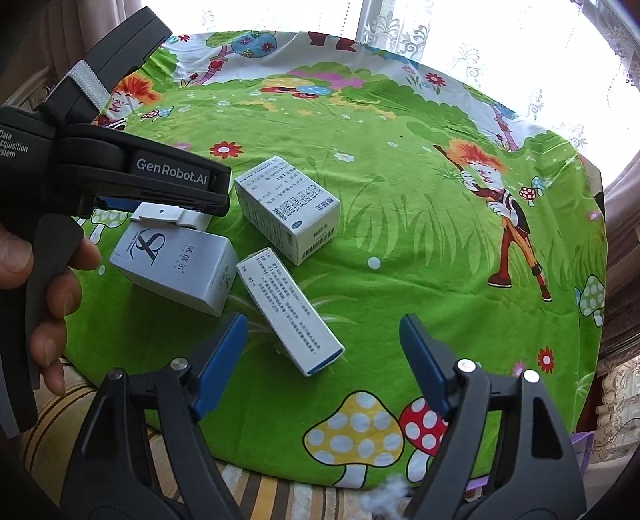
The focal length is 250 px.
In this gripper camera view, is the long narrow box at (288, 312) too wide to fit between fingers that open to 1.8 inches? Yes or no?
no
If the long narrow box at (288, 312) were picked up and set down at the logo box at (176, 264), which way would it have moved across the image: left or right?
left
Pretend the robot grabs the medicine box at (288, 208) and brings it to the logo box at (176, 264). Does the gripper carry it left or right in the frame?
left
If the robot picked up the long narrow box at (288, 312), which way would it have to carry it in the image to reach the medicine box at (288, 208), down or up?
up
